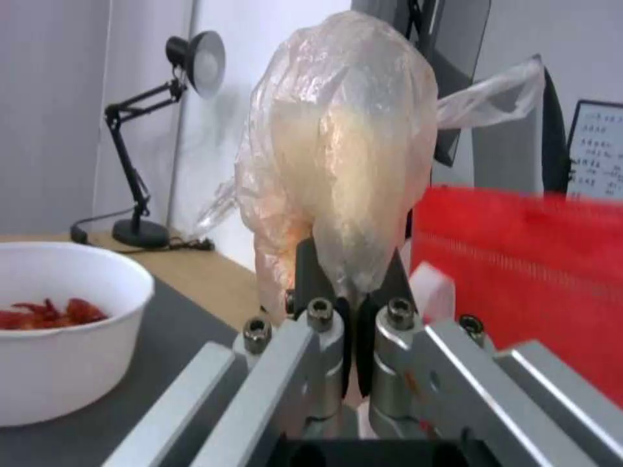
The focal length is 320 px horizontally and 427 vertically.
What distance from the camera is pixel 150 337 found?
0.527m

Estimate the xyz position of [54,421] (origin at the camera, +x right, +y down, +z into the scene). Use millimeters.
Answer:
(-291, 154, 354)

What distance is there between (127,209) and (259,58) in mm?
658

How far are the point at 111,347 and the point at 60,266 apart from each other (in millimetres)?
199

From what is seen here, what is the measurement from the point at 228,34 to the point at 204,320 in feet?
2.232

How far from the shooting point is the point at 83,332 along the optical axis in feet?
1.056

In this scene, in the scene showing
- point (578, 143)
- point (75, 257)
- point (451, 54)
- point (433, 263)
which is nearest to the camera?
point (433, 263)

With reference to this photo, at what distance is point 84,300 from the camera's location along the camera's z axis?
486 millimetres

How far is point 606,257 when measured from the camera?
0.371ft

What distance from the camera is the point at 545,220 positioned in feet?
0.426

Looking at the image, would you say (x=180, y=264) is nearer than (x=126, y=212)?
Yes

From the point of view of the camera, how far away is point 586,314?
0.116 meters

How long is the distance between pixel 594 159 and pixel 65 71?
2.841 metres

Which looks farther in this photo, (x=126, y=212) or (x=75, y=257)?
(x=126, y=212)

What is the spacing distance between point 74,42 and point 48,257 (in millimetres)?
907

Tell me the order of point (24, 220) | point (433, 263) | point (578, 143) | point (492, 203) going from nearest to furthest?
point (492, 203) < point (433, 263) < point (24, 220) < point (578, 143)

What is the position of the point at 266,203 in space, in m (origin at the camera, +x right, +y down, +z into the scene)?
(-0.020, -0.011, 0.135)

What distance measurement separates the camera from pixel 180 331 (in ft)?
1.849

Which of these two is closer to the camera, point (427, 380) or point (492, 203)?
point (427, 380)

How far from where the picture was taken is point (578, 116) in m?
2.092

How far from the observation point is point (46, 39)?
3.285 ft

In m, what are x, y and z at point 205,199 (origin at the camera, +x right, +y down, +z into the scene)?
(-0.347, -0.090, 1.011)

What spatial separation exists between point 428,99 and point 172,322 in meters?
0.576
